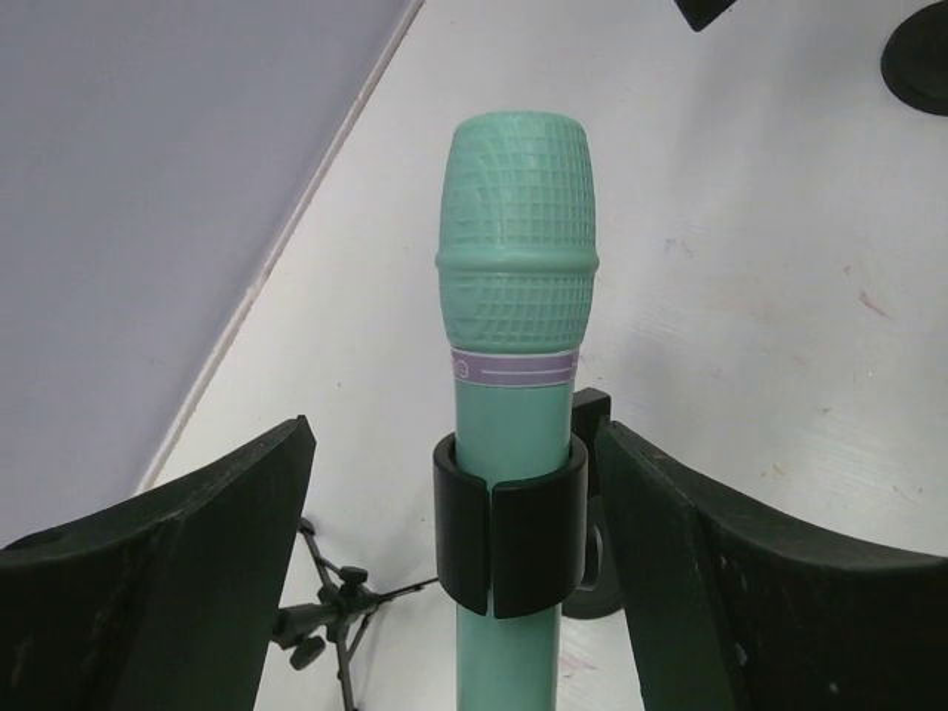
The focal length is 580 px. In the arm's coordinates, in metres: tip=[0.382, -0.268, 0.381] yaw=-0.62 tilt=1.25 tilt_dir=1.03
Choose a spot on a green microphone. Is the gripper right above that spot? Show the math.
Green microphone: pixel (519, 262)
Going straight down, the gripper lands at: (464, 445)
Error right in the image ≈ 0.020 m
Error up in the image ≈ 0.040 m
Image right, in the arm's axes = (cos(yaw), sin(yaw)) = (cos(-0.62), sin(-0.62)) = (0.814, -0.581)
Image up, in the arm's axes = (-sin(yaw), cos(yaw)) = (0.581, 0.814)
Move = error right × image right + error up × image up = 0.020 × (0.814, -0.581) + 0.040 × (0.581, 0.814) = (0.040, 0.021) m
New position = tip + move = (0.382, -0.268) + (0.040, 0.021) = (0.422, -0.247) m
Length of the move = √(0.040² + 0.021²) = 0.045 m
Lined up (within 0.02 m)? 0.045 ≥ 0.02, so no
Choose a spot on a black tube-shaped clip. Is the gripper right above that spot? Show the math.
Black tube-shaped clip: pixel (511, 541)
Going straight down, the gripper lands at: (464, 445)
Error right in the image ≈ 0.011 m
Error up in the image ≈ -0.025 m
Image right, in the arm's axes = (cos(yaw), sin(yaw)) = (cos(-0.62), sin(-0.62)) = (0.814, -0.581)
Image up, in the arm's axes = (-sin(yaw), cos(yaw)) = (0.581, 0.814)
Move = error right × image right + error up × image up = 0.011 × (0.814, -0.581) + (-0.025) × (0.581, 0.814) = (-0.006, -0.027) m
New position = tip + move = (0.382, -0.268) + (-0.006, -0.027) = (0.376, -0.295) m
Length of the move = √((-0.006)² + (-0.027)²) = 0.028 m
Lined up (within 0.02 m)? 0.028 ≥ 0.02, so no
